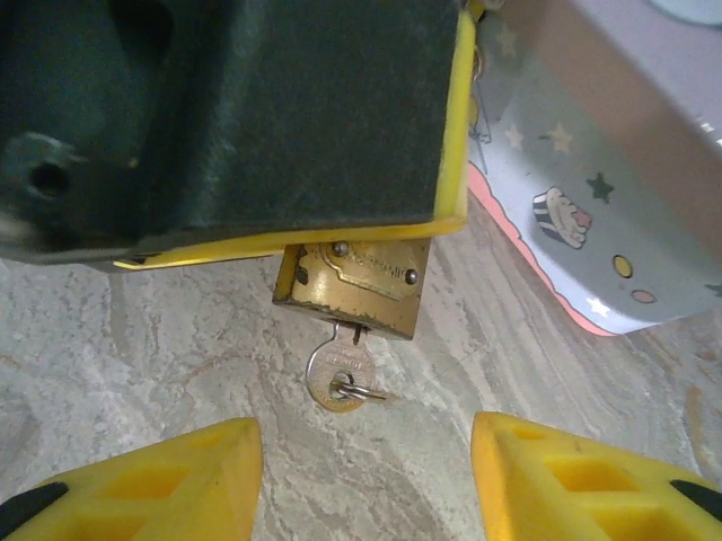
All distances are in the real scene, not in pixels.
For the log: distance between the spot at column 600, row 89 and the spot at column 679, row 493? Tell me briefly. Around 6.7 centimetres, point to point.
What is the depth value of the spot at column 569, row 370? Tell me briefly. About 12.7 centimetres.
The spot at column 144, row 130 and the spot at column 640, row 79: which is further from the camera? Tell me briefly. The spot at column 640, row 79, it's more distant.
From the camera's point of view, is the spot at column 679, row 493 more than 10 centimetres away? Reply YES or NO. NO
Roughly how much farther back than the spot at column 600, row 89 is the spot at column 552, row 304? Tell me briefly. 5.3 centimetres, approximately.
Estimate the real-world distance between the spot at column 569, row 370 and the spot at column 602, row 476. Tell me briefly. approx 6.1 centimetres
